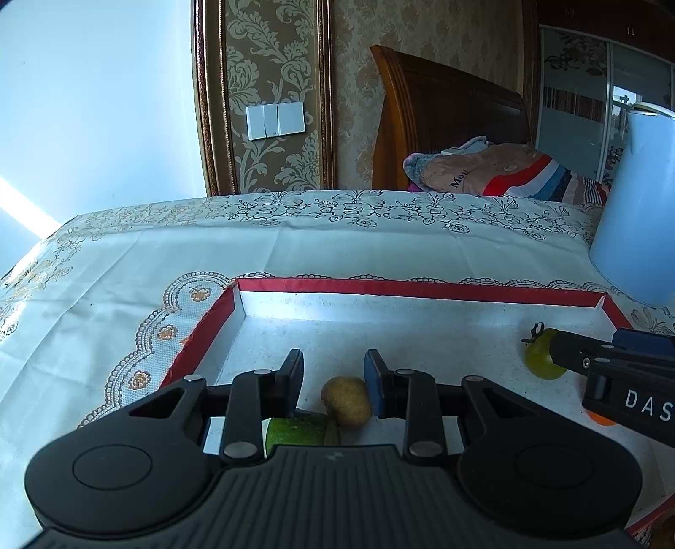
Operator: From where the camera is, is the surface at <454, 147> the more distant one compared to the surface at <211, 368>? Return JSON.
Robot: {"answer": true}
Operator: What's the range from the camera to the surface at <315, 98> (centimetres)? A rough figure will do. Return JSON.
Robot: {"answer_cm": 80}
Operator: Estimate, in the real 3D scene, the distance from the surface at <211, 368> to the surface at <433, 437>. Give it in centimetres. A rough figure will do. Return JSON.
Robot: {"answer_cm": 16}
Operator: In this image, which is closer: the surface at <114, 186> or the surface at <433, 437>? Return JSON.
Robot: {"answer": "surface at <433, 437>"}
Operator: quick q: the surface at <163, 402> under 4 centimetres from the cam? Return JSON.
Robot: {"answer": false}
